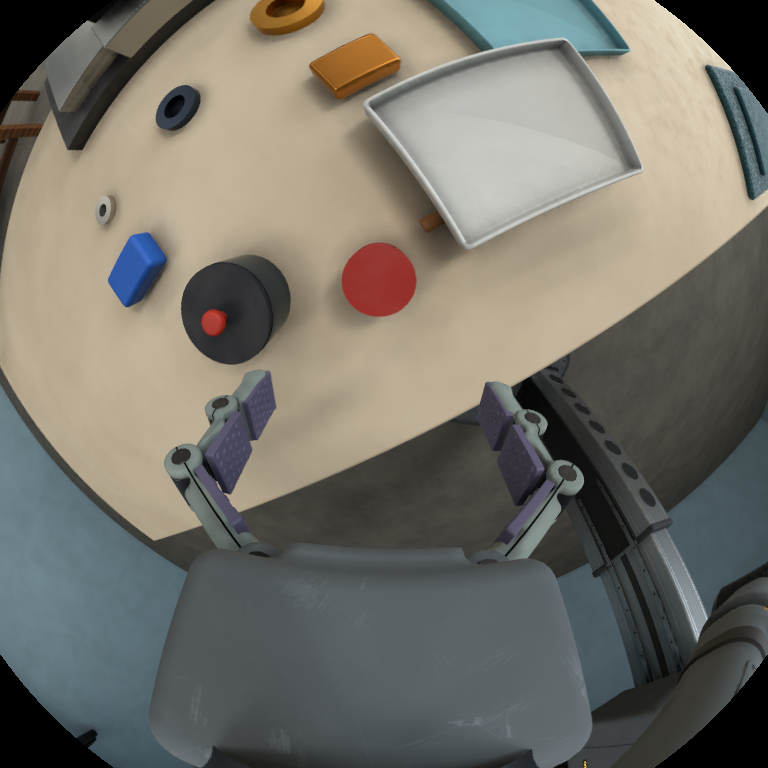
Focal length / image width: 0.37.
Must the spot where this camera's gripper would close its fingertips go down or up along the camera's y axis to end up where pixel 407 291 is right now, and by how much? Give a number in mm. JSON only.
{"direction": "up", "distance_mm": 92}

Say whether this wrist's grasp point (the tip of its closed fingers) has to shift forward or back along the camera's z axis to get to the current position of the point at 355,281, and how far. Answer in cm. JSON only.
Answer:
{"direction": "forward", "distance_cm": 11.1}

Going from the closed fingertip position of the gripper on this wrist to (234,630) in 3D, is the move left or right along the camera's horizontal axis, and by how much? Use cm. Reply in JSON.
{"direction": "left", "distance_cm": 2.1}

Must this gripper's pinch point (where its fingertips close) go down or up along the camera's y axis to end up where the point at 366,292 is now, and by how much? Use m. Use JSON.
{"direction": "up", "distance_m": 0.091}

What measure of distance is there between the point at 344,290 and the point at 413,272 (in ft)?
0.22

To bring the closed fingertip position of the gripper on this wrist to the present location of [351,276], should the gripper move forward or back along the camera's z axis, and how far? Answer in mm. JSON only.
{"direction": "forward", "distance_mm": 108}

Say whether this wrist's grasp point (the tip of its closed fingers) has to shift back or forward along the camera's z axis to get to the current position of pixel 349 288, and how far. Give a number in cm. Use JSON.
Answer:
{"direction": "forward", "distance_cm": 11.4}

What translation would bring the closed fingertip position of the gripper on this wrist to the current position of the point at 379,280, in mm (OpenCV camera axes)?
(-1, -101, 110)

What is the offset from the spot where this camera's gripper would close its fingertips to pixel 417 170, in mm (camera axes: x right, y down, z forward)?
(33, -194, 60)

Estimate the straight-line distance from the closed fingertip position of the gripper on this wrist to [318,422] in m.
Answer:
0.28

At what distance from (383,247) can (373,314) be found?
6.6cm

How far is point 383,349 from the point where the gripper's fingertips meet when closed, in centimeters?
20.7

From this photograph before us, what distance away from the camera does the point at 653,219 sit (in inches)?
8.82

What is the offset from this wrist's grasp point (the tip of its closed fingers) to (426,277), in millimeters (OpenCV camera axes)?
(50, -123, 156)

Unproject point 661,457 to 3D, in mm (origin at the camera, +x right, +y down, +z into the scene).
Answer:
(2602, 689, 1675)

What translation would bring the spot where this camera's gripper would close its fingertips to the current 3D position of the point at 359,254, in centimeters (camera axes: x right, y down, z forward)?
(-1.9, -12.2, 9.7)

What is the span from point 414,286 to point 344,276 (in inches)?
2.60

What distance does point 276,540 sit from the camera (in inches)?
81.05

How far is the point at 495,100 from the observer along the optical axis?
0.16 meters

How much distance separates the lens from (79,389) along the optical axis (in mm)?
372
